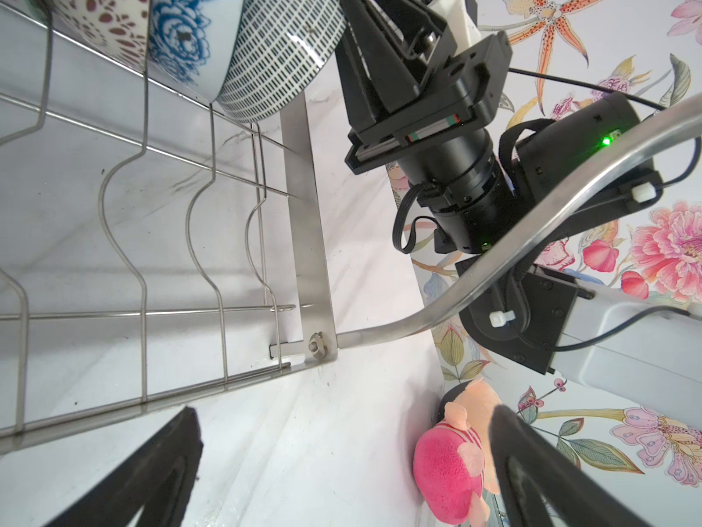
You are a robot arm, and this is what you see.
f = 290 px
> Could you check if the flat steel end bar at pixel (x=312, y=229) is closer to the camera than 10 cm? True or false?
False.
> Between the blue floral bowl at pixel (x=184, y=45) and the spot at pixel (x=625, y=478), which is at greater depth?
spot at pixel (x=625, y=478)
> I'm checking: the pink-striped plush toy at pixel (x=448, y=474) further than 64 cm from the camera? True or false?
False.
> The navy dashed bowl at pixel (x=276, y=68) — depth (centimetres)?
14.8
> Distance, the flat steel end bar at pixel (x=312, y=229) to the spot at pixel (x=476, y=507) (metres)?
0.325
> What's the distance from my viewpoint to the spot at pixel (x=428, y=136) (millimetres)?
167
